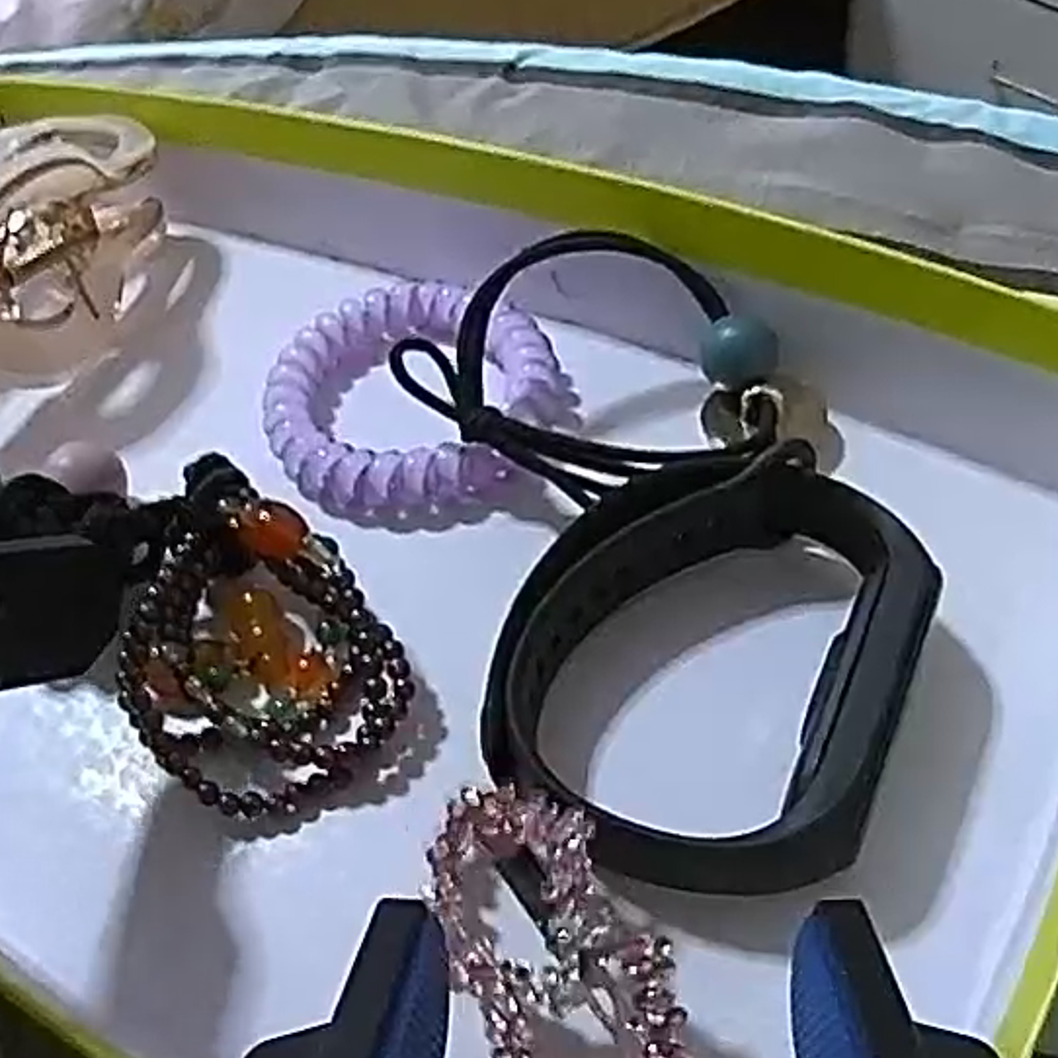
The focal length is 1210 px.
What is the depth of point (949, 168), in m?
0.24
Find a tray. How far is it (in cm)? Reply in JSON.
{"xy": [1014, 422], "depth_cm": 18.4}
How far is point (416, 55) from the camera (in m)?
0.29
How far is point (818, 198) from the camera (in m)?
0.24
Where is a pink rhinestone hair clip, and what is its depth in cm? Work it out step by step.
Pixel: (613, 969)
Edges: (490, 1043), (674, 983)
Span in pixels = √((674 - 490)² + (1043 - 983)²) = 194 px
Real span ≈ 2.3 cm
Distance from the camera = focal length · real span / span in pixels = 1210 · 2.3 / 194 = 14.3 cm
